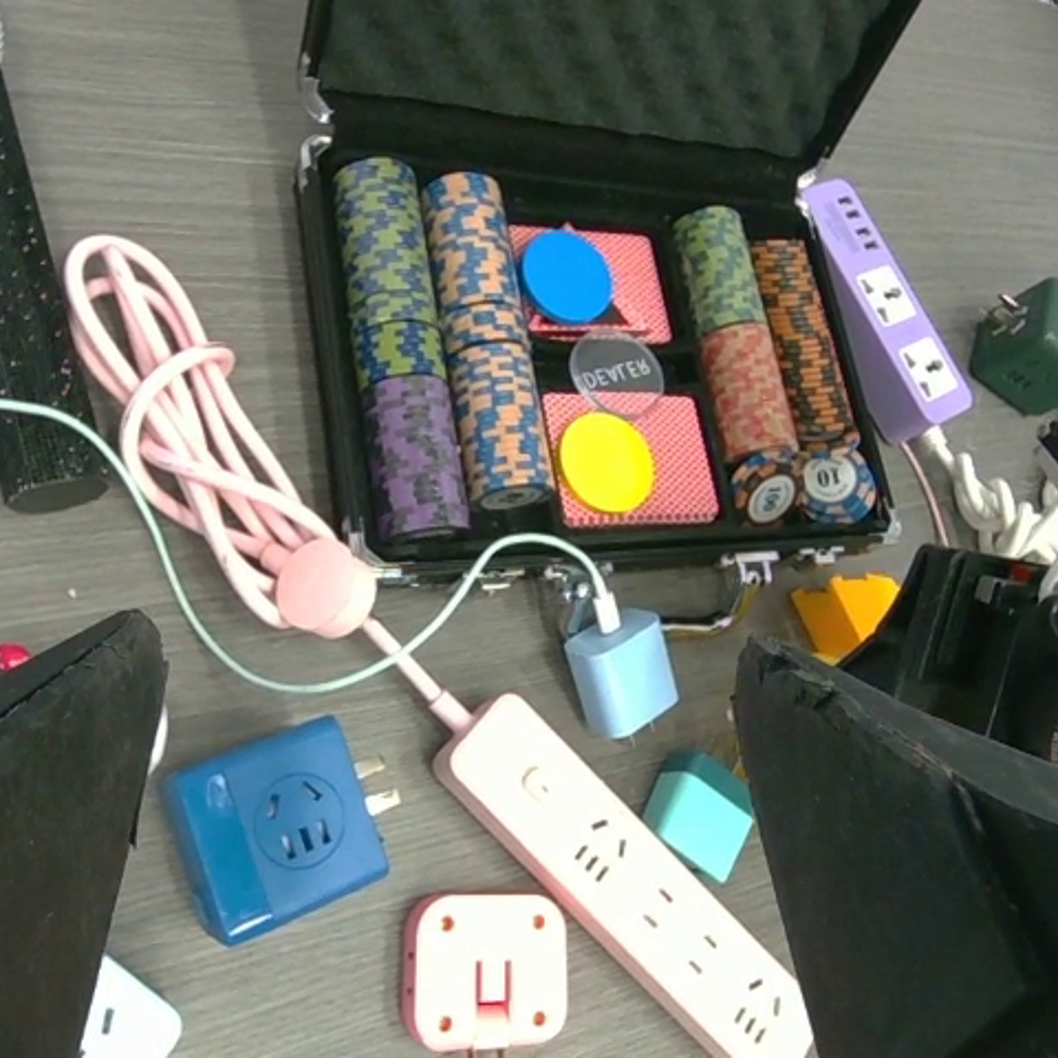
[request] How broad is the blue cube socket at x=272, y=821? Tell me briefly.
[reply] Roughly 6.1 cm.
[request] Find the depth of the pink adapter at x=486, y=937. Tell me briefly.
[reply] 37.5 cm.
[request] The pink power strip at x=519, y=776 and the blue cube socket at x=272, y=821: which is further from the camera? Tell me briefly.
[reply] I'd go with the pink power strip.
